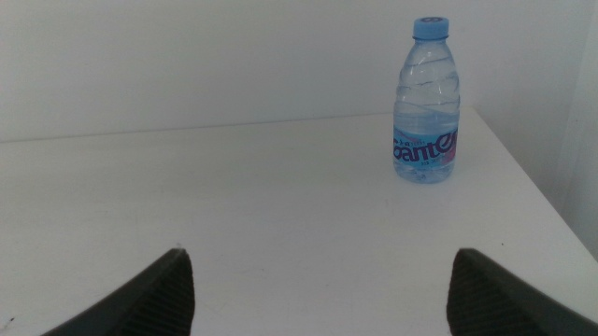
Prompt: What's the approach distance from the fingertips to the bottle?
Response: 304 millimetres

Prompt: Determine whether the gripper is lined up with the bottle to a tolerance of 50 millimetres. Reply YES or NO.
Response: NO

